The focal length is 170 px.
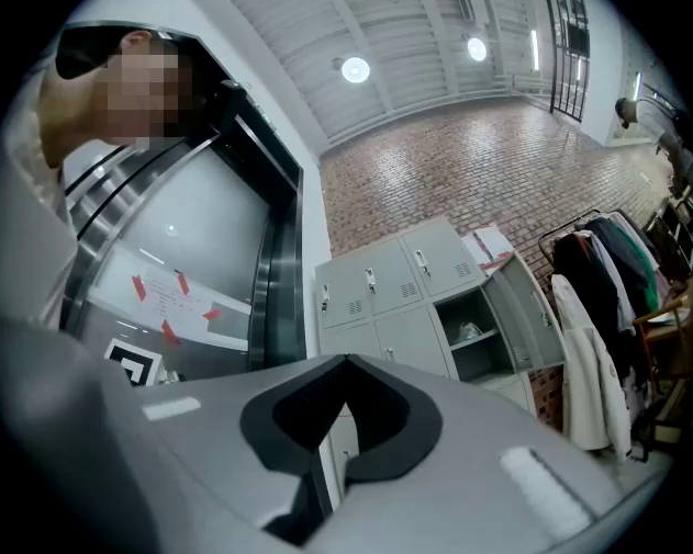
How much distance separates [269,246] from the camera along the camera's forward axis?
1114 millimetres

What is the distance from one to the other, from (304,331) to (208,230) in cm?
74.5

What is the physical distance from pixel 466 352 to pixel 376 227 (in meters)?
1.283

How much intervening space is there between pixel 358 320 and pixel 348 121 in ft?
13.620

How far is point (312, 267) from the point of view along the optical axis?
118.7cm

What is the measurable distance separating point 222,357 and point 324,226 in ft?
5.242

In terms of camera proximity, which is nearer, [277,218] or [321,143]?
[277,218]

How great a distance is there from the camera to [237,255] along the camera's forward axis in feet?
2.803

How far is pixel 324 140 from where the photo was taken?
3025 mm

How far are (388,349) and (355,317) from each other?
232 millimetres

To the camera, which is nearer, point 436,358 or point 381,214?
point 436,358

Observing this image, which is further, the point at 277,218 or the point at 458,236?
the point at 277,218

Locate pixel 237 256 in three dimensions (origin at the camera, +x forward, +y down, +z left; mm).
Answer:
(851, -119, 625)

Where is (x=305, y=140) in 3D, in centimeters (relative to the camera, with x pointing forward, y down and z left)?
(276.4, -277.7, 83.2)

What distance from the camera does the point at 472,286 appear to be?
0.651 metres

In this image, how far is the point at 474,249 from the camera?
106.3cm

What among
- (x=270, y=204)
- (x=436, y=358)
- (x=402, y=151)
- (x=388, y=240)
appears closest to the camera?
(x=436, y=358)

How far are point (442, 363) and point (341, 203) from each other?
198.1cm

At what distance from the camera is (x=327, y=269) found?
42.04 inches

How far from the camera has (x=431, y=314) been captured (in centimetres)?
69.0

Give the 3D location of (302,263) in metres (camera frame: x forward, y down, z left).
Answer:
(1.057, -0.086, 0.286)

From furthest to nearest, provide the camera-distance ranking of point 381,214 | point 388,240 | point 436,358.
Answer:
point 381,214 > point 388,240 > point 436,358

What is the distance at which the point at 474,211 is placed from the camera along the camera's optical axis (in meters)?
1.169
